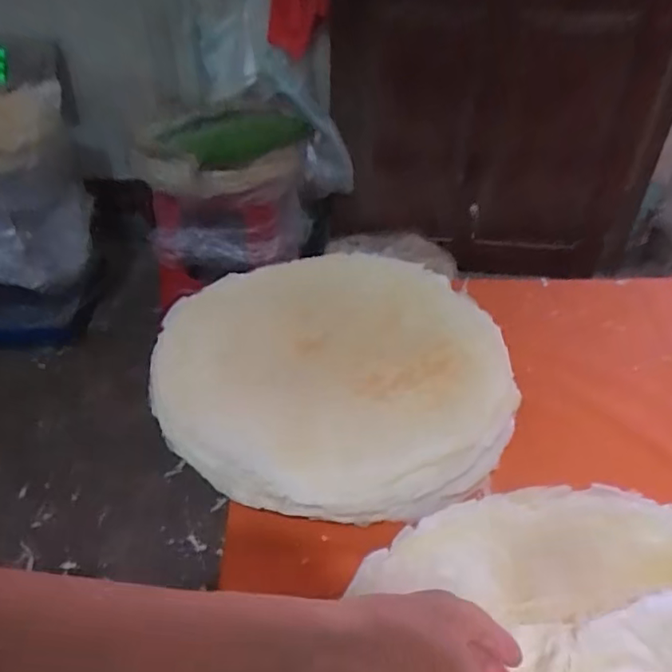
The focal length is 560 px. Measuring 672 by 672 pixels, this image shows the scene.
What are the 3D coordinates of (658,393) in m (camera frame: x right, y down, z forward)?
(0.364, 0.064, 0.631)

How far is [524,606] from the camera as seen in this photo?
1.307 feet

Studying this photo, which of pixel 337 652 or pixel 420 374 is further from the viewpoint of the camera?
pixel 420 374

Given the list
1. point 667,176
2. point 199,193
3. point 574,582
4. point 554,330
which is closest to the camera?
point 574,582

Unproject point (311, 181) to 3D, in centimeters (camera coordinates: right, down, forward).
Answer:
(-6.7, -42.4, 153.9)

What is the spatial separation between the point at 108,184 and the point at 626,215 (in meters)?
1.514

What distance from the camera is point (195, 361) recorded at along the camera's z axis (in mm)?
602

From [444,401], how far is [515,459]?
0.297ft

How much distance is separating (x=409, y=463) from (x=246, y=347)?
0.734 ft

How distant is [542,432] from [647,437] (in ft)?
0.372

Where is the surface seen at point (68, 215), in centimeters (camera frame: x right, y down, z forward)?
(-63.4, -28.5, 132.6)

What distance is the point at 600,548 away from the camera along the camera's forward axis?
1.399 ft

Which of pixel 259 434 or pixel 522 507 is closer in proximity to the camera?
pixel 522 507

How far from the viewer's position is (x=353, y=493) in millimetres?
494

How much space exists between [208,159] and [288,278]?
1.962 ft

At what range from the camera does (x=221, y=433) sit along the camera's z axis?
0.534 m

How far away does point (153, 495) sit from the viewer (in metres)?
1.179

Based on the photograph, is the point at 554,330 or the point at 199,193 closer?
the point at 554,330

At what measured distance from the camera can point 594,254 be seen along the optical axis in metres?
1.809

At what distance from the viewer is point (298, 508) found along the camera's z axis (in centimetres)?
49.2

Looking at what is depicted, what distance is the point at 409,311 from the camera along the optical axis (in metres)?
0.647

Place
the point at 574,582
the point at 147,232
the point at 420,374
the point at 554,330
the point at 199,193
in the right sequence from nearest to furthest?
1. the point at 574,582
2. the point at 420,374
3. the point at 554,330
4. the point at 199,193
5. the point at 147,232

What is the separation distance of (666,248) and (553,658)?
68.69 inches
